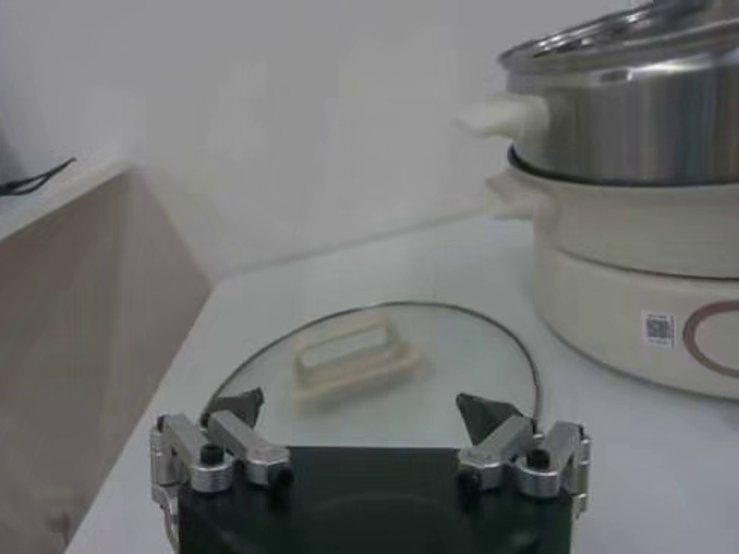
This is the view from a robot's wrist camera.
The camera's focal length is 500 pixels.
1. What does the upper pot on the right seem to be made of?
Shiny metal, likely stainless steel
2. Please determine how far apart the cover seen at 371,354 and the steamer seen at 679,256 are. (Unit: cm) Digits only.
21.8
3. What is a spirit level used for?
It is used to check whether a surface is perfectly horizontal or vertical.
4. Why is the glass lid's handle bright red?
The handle isn't red; it is cream.
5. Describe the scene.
A two-fingered gripper is held open above a white surface, facing a round glass lid with a cream handle. To the right is a cream electric cooker with a shiny metal pot stacked on top. A pale wall is behind them, and a dark cable lies on a ledge at the left.
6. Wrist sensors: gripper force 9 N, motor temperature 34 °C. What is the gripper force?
The gripper force is 9 N.
